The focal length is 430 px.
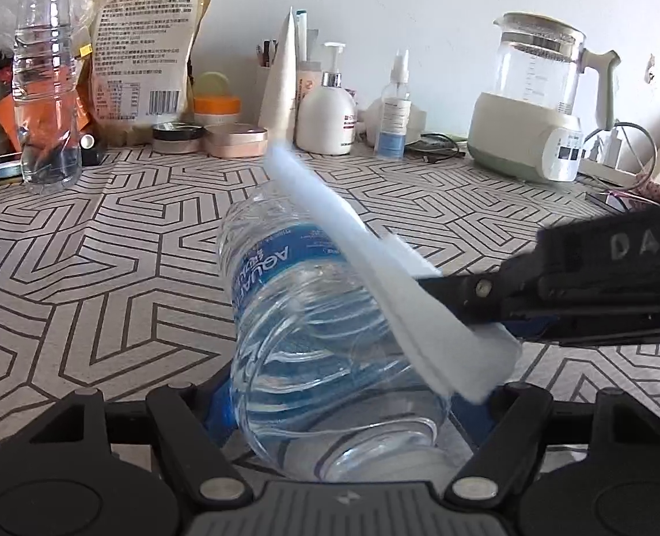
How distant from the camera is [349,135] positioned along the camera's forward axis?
1.718 feet

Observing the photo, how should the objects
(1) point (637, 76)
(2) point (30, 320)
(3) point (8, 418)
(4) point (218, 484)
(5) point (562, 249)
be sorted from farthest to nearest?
(1) point (637, 76) > (2) point (30, 320) > (3) point (8, 418) > (5) point (562, 249) > (4) point (218, 484)

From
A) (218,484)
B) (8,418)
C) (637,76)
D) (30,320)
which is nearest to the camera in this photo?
(218,484)

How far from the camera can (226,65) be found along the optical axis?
0.593m

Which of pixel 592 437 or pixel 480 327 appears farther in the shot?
pixel 480 327

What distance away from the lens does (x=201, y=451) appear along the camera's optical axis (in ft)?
0.231

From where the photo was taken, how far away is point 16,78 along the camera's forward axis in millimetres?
265

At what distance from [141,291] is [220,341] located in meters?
0.062

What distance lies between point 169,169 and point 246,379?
1.190ft

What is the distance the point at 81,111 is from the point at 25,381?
1.452 ft

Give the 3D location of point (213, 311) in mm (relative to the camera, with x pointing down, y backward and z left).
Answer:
(21, -208, 58)

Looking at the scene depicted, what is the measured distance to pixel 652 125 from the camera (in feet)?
2.870

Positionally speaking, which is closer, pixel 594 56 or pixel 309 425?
pixel 309 425

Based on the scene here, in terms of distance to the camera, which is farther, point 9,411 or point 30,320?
point 30,320

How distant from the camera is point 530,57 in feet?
1.587

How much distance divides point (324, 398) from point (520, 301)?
6.1 cm

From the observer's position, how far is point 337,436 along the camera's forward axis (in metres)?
0.104

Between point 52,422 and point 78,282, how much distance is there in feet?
0.540

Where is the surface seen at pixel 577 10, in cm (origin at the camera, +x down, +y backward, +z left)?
(-54.2, -66.7, -51.3)

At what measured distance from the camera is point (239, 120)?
57.0 cm

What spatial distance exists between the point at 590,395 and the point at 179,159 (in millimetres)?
447

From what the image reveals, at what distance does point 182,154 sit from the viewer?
474 millimetres

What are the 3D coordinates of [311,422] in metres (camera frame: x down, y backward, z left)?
(0.040, -0.107, 0.005)
